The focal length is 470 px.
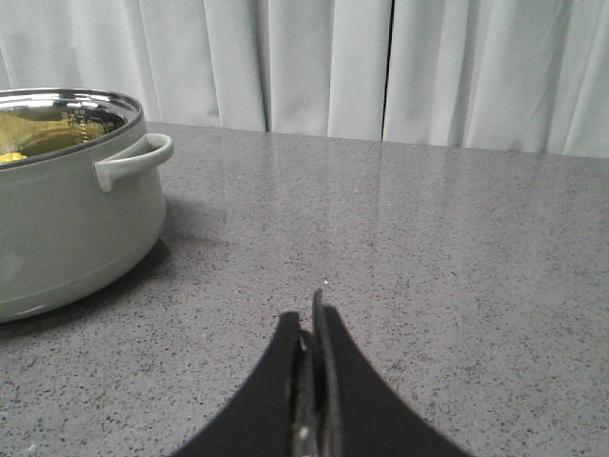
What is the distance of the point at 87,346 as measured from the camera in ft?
1.148

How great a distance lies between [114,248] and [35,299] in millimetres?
66

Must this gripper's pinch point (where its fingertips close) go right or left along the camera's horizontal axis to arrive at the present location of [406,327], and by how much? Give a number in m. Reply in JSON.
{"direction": "right", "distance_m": 0.079}

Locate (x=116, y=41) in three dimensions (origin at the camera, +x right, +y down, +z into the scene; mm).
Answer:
(-319, -303, 815)

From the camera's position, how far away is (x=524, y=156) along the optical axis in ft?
2.270

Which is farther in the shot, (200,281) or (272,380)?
(200,281)

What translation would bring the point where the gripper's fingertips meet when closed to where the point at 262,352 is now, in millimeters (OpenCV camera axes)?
(-32, 67, 227)

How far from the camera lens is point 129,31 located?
0.788 metres

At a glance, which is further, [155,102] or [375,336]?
[155,102]

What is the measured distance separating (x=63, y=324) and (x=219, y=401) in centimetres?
15.3

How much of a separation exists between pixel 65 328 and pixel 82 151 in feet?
0.457

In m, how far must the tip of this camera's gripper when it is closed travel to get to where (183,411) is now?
0.217

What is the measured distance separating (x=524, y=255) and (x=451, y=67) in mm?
342

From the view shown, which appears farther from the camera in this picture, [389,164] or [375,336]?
[389,164]

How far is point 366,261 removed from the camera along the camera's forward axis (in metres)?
0.448

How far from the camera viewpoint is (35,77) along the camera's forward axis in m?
0.886

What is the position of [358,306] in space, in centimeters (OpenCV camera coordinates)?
(4.7, 7.3, 38.9)

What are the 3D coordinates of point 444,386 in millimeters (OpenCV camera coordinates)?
(96, 112, 315)

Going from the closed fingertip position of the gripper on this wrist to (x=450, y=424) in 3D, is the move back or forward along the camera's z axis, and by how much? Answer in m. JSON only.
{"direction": "forward", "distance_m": 0.173}

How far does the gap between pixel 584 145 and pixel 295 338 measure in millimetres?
729

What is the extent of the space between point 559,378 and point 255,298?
23.1 cm

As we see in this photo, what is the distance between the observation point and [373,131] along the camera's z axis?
2.492 ft

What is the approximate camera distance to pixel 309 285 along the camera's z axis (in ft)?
1.361

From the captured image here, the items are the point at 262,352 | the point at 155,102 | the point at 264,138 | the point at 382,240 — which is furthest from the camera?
the point at 155,102

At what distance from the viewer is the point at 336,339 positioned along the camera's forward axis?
0.096m

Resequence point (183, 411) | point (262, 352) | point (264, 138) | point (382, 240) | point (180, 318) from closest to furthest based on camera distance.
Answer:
point (183, 411) → point (262, 352) → point (180, 318) → point (382, 240) → point (264, 138)

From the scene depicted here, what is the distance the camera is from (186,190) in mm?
595
